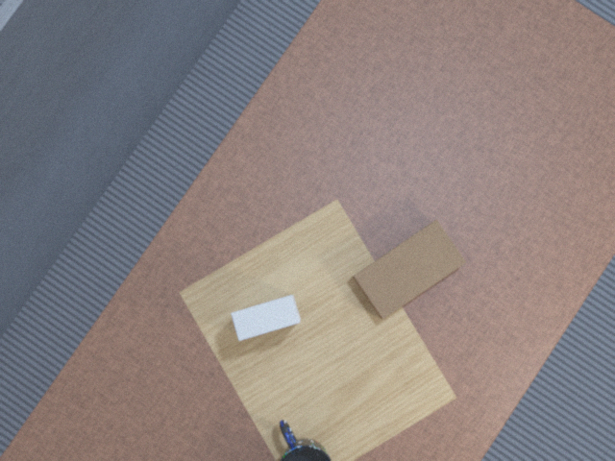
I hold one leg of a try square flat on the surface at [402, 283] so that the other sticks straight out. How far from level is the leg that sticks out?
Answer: approximately 90 deg
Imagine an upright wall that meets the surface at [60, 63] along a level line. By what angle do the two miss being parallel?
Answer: approximately 0 deg
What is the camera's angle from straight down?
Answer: approximately 5 deg
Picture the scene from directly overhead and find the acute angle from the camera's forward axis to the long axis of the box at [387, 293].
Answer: approximately 57 deg
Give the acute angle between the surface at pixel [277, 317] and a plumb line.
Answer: approximately 90 deg
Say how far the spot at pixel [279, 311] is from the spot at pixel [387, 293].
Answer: approximately 17.7 cm
